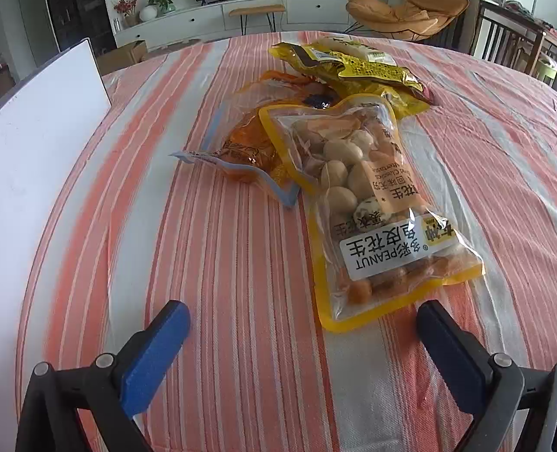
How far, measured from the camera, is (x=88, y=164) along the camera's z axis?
0.636 feet

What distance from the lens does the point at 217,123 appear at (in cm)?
19.7

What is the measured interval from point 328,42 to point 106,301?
305mm

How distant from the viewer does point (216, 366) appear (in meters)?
0.10

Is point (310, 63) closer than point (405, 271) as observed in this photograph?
No

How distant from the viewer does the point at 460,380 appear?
6.0cm

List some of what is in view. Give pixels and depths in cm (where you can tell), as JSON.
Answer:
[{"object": "white box", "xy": [21, 171]}, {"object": "clear peanut bag", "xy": [378, 206]}, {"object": "striped tablecloth", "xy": [229, 258], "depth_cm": 13.0}]

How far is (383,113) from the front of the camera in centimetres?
15.9

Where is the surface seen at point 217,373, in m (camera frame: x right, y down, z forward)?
(-0.027, 0.061, 0.098)

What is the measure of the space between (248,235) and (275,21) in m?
2.57

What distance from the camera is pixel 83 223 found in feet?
0.50

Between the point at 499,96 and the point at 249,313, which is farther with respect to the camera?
the point at 499,96

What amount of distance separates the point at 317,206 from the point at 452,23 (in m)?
2.52

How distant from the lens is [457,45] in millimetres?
1515

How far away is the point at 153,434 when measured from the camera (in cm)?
8.0

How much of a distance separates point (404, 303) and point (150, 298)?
12.0cm

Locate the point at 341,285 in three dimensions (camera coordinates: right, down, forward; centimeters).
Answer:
(2.6, 2.5, 10.9)

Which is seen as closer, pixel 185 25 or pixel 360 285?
pixel 360 285
